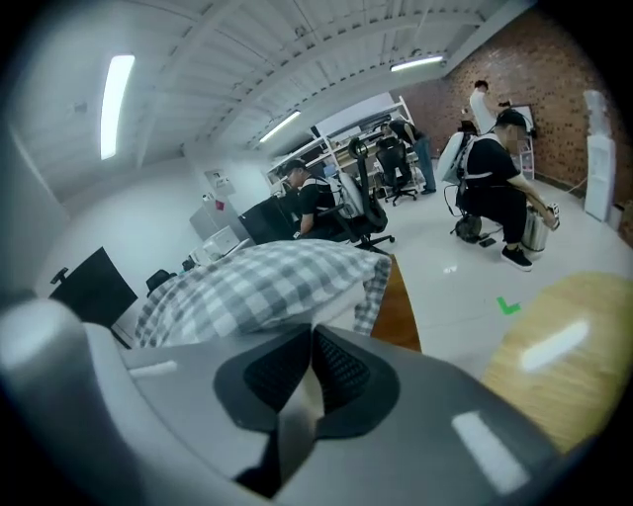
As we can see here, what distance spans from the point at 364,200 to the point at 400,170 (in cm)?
153.7

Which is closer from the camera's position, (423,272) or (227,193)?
(423,272)

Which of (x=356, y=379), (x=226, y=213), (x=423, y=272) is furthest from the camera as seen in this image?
(x=226, y=213)

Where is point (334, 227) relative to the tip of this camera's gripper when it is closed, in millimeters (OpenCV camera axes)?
(161, -265, 1210)

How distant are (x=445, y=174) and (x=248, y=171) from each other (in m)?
3.596

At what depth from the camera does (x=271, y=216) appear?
1.657 meters

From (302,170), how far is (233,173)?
2.208 m

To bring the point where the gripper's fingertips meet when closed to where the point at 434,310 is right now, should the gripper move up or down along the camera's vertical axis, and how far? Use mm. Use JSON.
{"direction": "down", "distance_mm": 308}

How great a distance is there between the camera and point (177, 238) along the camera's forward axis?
1684 mm

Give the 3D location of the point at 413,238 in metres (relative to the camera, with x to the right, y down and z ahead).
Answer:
(0.968, -0.132, 1.369)

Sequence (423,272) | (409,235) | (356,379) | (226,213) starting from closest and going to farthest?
(356,379) < (423,272) < (409,235) < (226,213)

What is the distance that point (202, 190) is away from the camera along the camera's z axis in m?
2.091

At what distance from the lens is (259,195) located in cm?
322.1

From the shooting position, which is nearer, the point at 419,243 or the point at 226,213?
the point at 419,243

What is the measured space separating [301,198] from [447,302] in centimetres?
130.2

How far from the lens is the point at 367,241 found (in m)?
1.432

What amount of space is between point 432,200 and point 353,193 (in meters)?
1.500

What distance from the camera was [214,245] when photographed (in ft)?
4.339

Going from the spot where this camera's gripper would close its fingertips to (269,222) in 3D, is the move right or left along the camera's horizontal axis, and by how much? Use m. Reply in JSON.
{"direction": "left", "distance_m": 0.515}

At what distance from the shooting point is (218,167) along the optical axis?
2404mm

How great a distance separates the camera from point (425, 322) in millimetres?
735

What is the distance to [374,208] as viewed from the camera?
1.169m

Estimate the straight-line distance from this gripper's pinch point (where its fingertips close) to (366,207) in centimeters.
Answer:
115.6

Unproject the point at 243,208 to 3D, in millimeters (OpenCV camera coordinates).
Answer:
(-1446, -865, 2760)

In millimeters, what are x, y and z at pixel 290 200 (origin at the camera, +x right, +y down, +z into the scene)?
(-379, -729, 2056)

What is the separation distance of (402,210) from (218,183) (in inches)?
122.58
